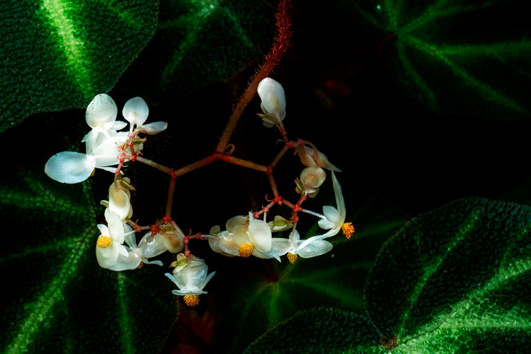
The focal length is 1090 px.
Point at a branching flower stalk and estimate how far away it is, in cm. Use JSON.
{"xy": [239, 229], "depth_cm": 21.9}
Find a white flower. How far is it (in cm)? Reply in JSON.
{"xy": [247, 239], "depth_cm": 21.8}
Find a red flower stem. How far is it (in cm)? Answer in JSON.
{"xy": [262, 70], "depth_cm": 21.7}
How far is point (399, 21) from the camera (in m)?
0.267
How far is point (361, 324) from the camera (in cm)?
23.8
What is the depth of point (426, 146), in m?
0.289
